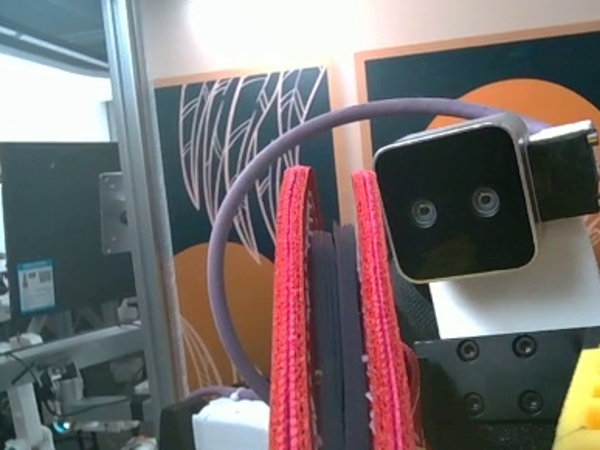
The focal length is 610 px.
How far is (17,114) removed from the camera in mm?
5335

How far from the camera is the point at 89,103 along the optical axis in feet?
17.70

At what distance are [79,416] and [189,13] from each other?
0.59 metres

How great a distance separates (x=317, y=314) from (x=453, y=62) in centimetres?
62.7

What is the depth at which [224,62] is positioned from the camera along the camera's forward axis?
0.72m

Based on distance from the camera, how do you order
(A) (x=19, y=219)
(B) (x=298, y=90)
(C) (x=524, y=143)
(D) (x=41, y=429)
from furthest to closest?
1. (D) (x=41, y=429)
2. (A) (x=19, y=219)
3. (B) (x=298, y=90)
4. (C) (x=524, y=143)

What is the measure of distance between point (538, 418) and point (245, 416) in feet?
0.85

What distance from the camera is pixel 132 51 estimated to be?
72.4 cm

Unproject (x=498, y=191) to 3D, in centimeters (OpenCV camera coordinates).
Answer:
(5.7, -0.9, 17.3)

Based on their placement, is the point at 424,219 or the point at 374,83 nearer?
the point at 424,219

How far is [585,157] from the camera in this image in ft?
0.54

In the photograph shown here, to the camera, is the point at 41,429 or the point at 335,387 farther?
the point at 41,429

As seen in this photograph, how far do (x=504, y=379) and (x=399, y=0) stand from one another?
57.9 cm

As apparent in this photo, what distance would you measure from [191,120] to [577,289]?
0.60 meters

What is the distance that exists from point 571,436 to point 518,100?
599 millimetres

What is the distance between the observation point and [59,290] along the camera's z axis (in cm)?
83.7

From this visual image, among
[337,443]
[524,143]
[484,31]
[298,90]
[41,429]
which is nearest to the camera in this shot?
[337,443]

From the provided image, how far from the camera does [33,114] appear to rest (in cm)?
534.5

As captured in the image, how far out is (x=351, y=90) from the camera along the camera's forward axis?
0.69 m

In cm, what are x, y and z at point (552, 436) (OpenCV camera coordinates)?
(6.9, 5.8, 16.1)

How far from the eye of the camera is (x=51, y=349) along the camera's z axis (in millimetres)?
888

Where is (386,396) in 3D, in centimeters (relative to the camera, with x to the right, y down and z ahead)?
(1.0, 2.0, 7.1)

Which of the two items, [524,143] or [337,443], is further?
[524,143]
